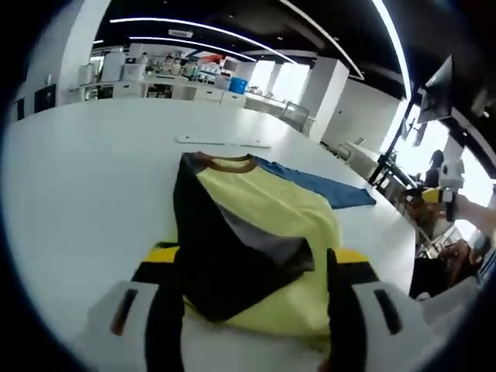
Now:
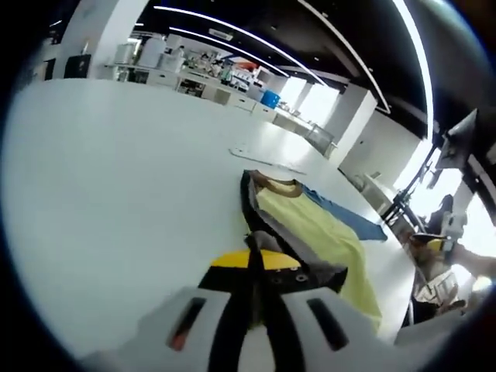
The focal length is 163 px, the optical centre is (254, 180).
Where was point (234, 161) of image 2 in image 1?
[178, 148]
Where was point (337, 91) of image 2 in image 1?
[307, 66]
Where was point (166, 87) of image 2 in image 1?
[131, 96]
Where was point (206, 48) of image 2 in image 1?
[169, 49]
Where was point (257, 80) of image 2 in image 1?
[224, 70]
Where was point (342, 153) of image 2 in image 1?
[322, 126]
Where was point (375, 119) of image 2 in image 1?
[350, 88]
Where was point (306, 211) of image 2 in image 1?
[259, 185]
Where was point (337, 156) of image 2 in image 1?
[317, 129]
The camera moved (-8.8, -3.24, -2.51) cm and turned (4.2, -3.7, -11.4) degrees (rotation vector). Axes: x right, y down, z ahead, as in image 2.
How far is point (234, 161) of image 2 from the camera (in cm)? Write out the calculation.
Match in image 1: (178, 148)
Lens distortion: too large to triangulate
Estimated depth: about 38.1 cm
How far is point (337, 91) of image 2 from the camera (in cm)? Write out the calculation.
Match in image 1: (307, 66)
Lens distortion: too large to triangulate
Estimated depth: about 466.1 cm
